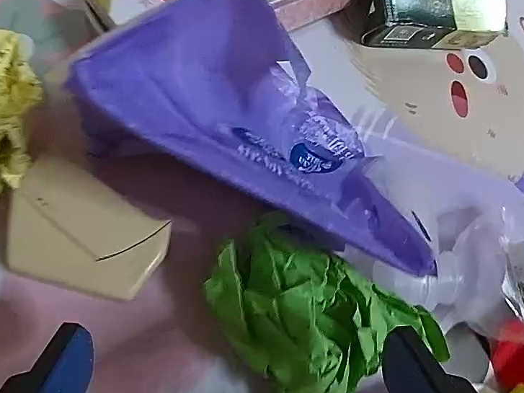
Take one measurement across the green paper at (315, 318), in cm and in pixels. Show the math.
Actual size: about 5.3 cm
Edges: (254, 370), (364, 278)
Size in the image = sqrt((364 - 254)^2 + (370 - 278)^2) = 143 px
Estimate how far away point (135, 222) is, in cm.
15.3
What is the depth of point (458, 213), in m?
0.216
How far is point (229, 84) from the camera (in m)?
0.143
